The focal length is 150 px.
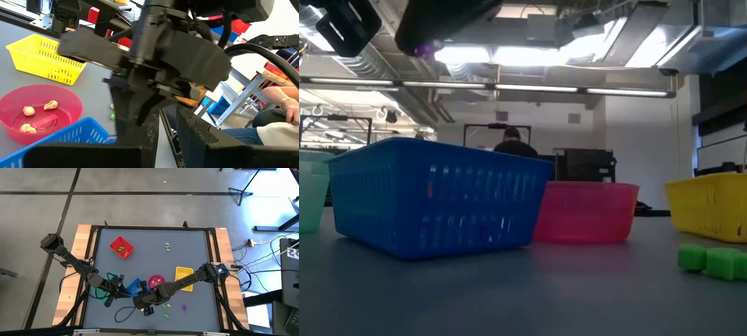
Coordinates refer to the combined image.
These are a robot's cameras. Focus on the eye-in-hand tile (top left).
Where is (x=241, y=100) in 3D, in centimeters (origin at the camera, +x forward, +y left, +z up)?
(187.2, -112.8, -18.8)

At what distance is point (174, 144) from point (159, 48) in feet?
0.946

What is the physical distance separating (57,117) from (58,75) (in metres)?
0.119

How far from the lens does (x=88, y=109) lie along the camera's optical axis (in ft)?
1.148

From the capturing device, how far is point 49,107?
0.977ft

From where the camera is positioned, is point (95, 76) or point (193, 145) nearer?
point (193, 145)

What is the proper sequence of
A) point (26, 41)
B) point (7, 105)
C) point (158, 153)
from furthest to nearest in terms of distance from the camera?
1. point (26, 41)
2. point (158, 153)
3. point (7, 105)

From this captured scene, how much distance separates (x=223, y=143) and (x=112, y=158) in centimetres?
4.1

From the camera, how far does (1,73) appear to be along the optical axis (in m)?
0.327

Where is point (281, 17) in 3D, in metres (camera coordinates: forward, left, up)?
(2.173, -1.902, 0.988)

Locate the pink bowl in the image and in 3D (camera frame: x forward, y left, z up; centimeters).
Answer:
(35, 112), at (28.5, 22.0, -5.1)

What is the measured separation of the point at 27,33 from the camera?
493mm

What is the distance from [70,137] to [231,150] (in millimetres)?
261

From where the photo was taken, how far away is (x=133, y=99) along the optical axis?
140 mm

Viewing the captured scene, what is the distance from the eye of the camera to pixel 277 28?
221.9cm

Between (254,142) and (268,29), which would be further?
(268,29)

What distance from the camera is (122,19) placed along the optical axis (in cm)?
93.1

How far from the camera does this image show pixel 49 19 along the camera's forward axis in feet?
1.979
